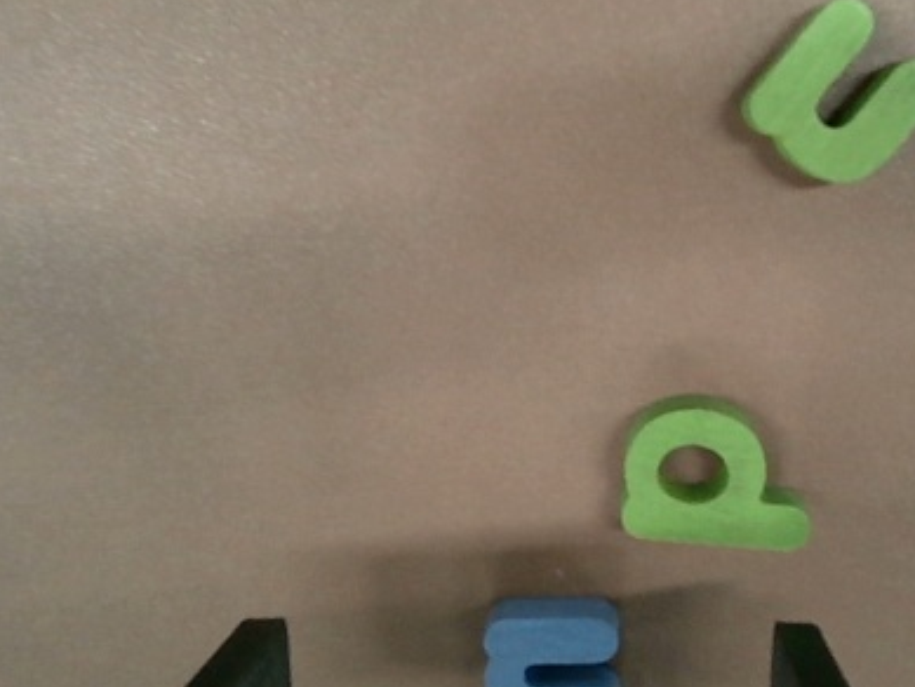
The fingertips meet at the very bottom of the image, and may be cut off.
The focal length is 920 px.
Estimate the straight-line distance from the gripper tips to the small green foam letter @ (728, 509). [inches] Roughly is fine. 2 in
